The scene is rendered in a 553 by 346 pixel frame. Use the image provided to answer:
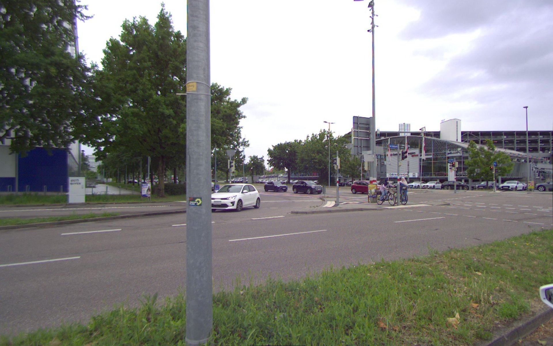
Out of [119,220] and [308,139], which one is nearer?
[119,220]

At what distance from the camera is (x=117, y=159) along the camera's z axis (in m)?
69.7

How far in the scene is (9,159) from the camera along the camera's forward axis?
24.1m

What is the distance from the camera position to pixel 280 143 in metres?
72.5

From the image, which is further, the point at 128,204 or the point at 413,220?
the point at 128,204

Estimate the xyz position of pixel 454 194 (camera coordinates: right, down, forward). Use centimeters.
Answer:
(1537, 163, 2479)

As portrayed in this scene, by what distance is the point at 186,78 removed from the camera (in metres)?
2.02

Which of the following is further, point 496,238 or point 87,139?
point 87,139

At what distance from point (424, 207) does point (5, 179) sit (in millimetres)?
38324

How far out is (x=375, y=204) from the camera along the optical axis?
16.0 meters

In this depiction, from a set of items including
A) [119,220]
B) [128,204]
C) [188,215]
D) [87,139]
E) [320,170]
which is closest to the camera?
[119,220]

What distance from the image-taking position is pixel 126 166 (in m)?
63.0

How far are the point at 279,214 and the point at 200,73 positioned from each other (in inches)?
387

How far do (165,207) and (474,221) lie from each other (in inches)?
535

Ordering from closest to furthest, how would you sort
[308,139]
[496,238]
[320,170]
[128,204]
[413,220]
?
[496,238] < [413,220] < [128,204] < [308,139] < [320,170]

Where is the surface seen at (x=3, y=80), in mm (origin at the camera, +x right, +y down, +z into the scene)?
(-15804, -5252, 16294)

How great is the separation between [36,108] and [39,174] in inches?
691

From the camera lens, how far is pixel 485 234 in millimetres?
7410

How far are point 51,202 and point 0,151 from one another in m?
13.9

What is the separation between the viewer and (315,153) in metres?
62.2

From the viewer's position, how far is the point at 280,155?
2806 inches

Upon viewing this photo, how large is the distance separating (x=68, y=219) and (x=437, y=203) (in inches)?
727

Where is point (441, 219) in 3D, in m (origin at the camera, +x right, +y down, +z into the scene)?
(5.77, 1.52, 10.06)
